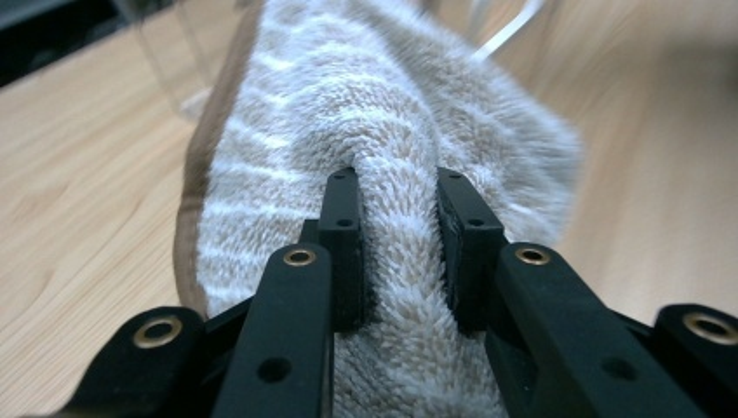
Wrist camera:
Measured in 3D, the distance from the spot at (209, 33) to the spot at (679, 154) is 440 mm.
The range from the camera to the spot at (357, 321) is 83 mm.
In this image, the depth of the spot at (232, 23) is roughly 421 mm.
